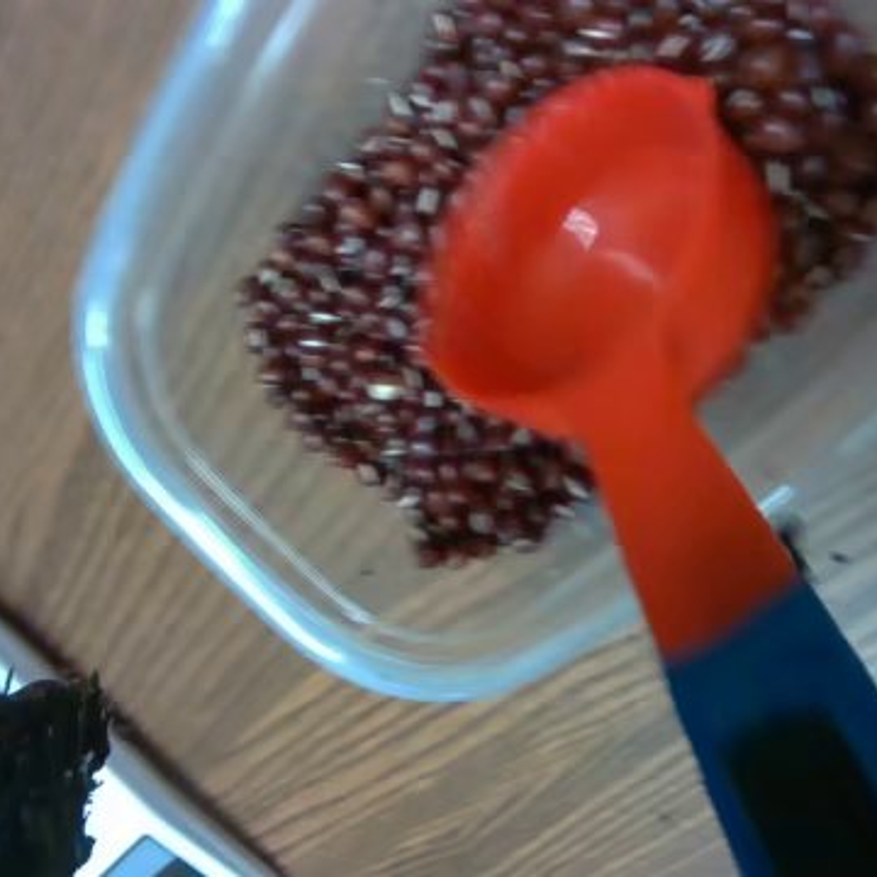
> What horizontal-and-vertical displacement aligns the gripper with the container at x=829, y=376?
51 mm right, then 30 mm up
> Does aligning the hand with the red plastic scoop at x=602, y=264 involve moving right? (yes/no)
Yes
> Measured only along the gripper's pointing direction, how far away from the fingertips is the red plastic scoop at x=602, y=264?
About 66 mm
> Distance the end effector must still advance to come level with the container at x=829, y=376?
About 39 mm
